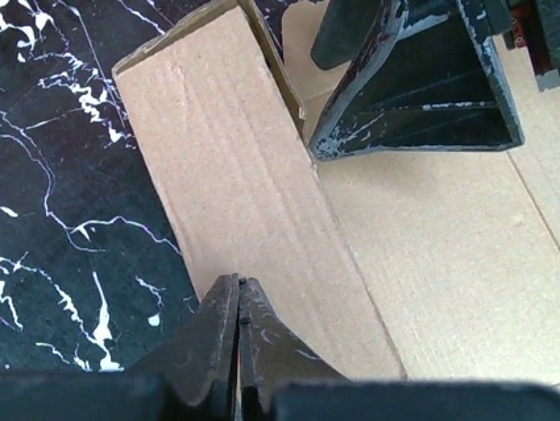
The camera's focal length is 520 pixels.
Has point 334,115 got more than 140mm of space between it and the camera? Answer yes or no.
Yes
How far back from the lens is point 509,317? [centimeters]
Approx. 24.4cm
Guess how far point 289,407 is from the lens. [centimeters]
Approx. 3.4cm
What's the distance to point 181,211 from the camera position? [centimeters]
Approx. 16.0cm
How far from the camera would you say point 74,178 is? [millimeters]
Approx. 259mm
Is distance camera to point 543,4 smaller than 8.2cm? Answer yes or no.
No
